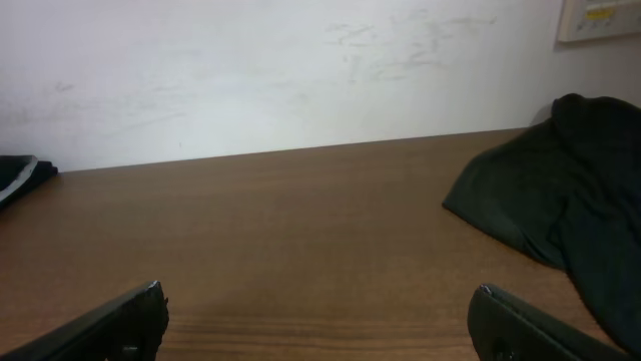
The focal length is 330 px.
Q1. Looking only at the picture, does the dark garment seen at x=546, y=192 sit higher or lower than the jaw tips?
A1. higher

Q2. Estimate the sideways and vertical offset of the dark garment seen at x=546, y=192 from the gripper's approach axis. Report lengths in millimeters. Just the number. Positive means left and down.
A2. (-281, 109)

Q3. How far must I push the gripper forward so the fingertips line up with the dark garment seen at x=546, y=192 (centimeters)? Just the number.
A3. 28.7

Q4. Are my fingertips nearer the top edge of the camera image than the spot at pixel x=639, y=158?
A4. no

